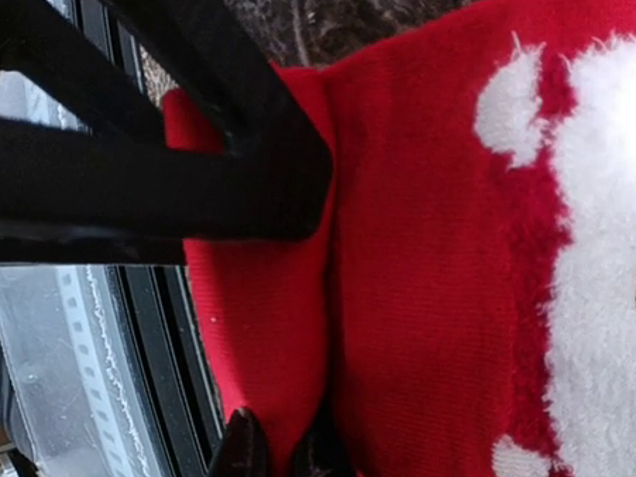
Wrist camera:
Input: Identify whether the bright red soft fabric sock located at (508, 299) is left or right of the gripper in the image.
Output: right
